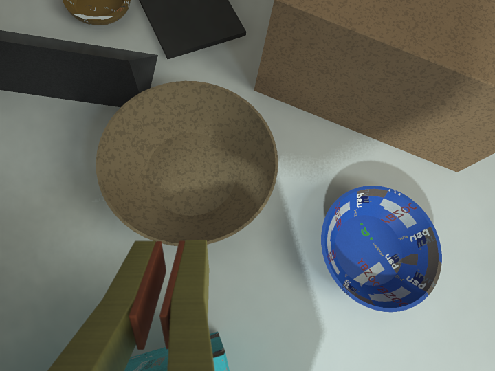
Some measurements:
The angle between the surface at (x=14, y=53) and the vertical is 0°.
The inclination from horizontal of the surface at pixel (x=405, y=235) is 51°.
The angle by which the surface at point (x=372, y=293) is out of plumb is 38°.
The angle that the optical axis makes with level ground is 70°.
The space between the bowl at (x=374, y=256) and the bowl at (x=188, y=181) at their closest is 4 cm.
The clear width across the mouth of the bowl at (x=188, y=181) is 11 cm.
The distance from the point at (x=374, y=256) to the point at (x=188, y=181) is 14 cm.
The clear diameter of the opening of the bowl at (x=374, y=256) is 8 cm.
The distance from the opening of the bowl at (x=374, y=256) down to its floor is 2 cm.
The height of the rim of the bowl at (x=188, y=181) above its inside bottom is 3 cm.
